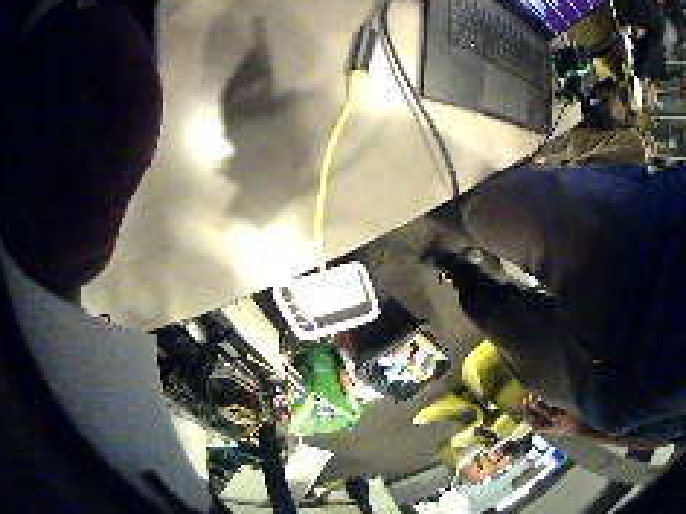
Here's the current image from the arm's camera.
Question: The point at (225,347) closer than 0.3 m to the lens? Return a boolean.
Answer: false

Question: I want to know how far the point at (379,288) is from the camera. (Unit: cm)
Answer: 120.3 cm

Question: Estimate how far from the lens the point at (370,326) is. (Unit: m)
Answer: 1.253 m

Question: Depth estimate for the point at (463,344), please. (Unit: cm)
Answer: 166.8 cm

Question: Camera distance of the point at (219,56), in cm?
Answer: 16.5 cm

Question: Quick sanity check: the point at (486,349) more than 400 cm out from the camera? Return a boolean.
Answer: false

